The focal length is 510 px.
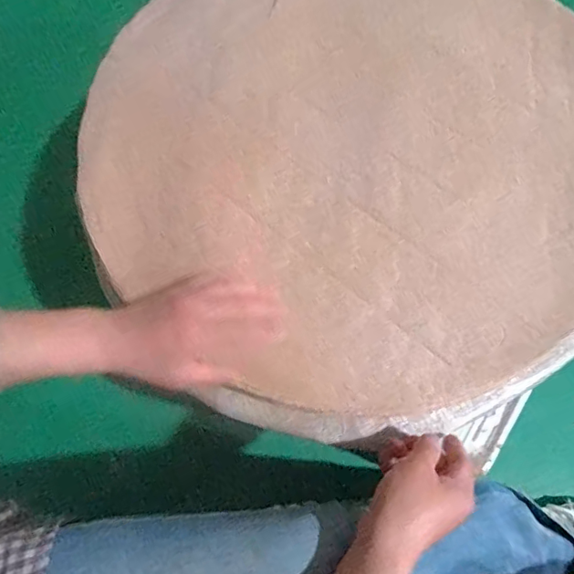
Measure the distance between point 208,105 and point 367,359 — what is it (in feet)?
1.024

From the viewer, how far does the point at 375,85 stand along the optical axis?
567mm

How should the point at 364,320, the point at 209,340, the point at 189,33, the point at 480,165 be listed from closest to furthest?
the point at 209,340
the point at 364,320
the point at 480,165
the point at 189,33

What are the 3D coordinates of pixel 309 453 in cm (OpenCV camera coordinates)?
(3.4, 25.1, 74.5)

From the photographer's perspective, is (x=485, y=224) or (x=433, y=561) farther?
(x=485, y=224)

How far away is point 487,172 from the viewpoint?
0.518 metres

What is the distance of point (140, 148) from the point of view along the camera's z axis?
1.720 ft

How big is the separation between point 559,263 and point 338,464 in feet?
1.378

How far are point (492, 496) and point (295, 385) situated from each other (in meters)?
0.315

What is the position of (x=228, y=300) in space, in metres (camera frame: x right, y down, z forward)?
(-0.048, 0.012, 0.421)

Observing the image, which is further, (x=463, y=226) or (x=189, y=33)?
(x=189, y=33)

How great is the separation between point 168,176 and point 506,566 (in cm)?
51.6

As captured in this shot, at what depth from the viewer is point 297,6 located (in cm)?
60.1

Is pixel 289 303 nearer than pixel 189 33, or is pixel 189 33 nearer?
pixel 289 303

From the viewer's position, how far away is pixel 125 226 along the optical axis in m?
0.492

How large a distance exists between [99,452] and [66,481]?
0.201 ft

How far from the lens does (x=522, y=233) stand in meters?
0.488

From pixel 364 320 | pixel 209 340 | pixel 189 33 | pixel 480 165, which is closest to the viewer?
pixel 209 340

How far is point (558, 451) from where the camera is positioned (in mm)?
827

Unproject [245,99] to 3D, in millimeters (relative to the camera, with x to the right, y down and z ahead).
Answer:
(-43, -196, 556)

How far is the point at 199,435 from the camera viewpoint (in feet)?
2.532

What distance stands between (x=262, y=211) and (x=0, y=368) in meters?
0.265

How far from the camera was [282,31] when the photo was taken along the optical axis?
592 millimetres
